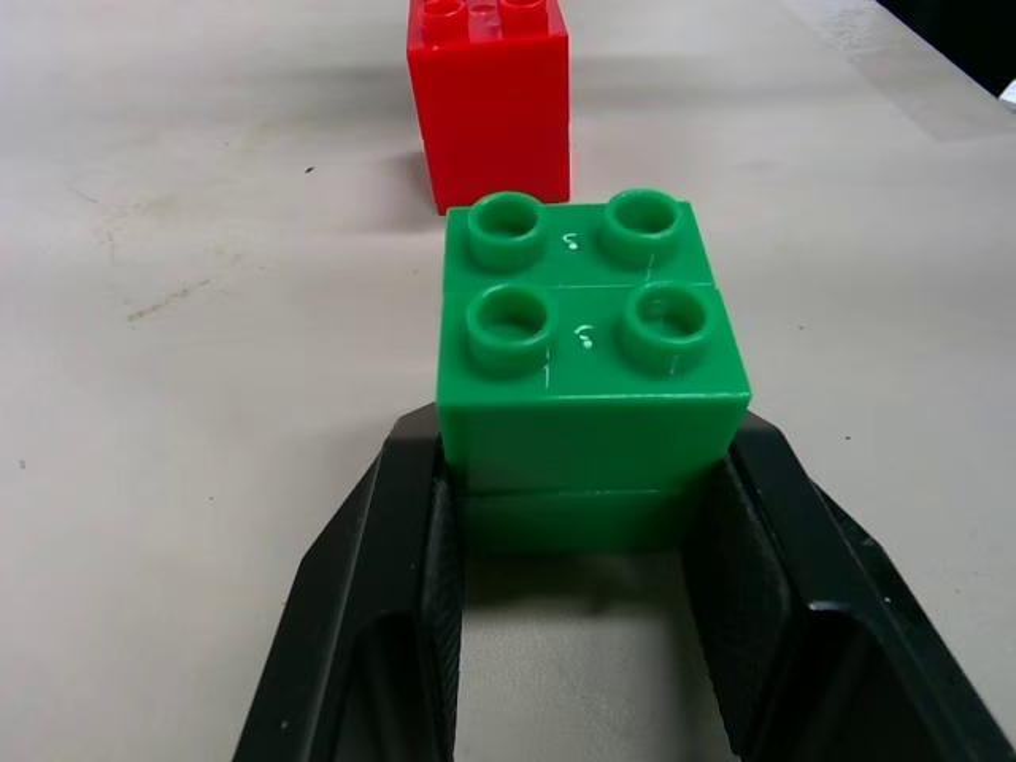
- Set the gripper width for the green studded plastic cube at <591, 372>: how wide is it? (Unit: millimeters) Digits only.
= 34
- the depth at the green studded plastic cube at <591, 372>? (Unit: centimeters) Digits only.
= 6.9
